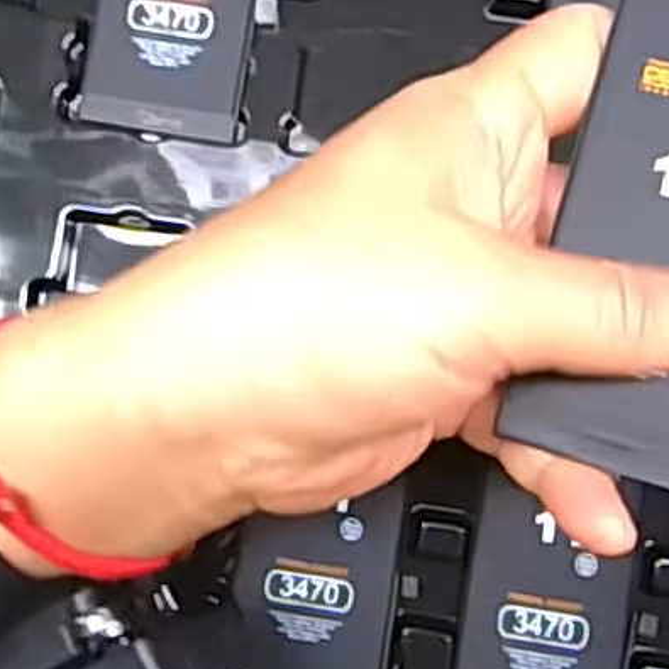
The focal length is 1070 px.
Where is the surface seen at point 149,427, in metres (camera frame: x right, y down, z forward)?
(-0.032, 0.016, 0.185)

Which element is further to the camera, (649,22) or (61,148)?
(61,148)

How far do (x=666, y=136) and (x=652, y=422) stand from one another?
5.5 centimetres

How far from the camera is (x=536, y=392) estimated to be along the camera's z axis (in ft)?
0.700

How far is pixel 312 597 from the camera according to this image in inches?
11.14

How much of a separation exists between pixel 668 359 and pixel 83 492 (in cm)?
10.7

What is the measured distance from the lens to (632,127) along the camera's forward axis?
0.212 m

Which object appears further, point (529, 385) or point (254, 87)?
point (254, 87)

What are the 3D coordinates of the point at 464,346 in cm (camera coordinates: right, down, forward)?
(2.1, 0.2, 17.5)

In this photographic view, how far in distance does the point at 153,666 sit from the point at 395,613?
0.089 meters

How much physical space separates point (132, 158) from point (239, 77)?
3.7cm

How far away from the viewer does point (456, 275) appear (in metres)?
0.174

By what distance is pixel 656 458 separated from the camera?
207 mm

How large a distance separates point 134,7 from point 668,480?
188mm

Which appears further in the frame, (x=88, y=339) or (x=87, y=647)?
(x=87, y=647)

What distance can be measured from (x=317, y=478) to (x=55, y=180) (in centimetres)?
13.4

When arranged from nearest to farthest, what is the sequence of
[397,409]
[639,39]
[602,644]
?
[397,409], [639,39], [602,644]

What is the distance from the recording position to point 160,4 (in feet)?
0.969

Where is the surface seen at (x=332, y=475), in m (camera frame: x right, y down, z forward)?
(0.000, 0.027, 0.206)

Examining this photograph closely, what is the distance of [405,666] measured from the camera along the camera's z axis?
281 millimetres

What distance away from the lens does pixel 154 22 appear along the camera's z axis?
29.5 centimetres

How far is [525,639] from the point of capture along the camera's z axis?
0.280 metres

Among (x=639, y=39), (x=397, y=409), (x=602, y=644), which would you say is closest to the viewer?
(x=397, y=409)
